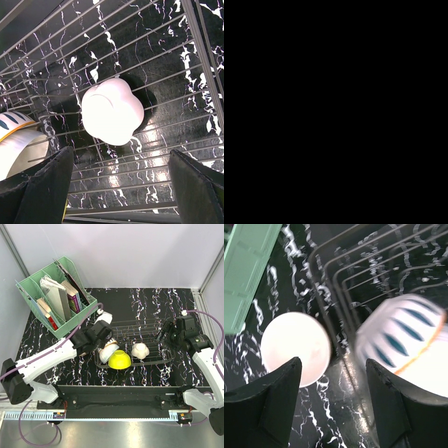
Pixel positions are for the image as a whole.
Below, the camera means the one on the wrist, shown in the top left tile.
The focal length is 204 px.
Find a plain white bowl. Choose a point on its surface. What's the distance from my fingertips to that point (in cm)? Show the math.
Where the fingertips would meet: pixel (119, 153), depth ≈ 14.9 cm
Plain white bowl: pixel (112, 110), depth ≈ 26.2 cm
Ahead = object depth − fingertip depth = 26.2 − 14.9 = 11.3 cm
Right of the fingertips ≈ -1.1 cm
Down from the fingertips ≈ -4.1 cm
Total distance = √(ahead² + right² + down²) = √(11.3² + (-1.1)² + (-4.1)²) = 12.1 cm
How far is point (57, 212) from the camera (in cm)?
11.4
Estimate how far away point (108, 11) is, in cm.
29.4
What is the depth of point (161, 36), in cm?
27.1
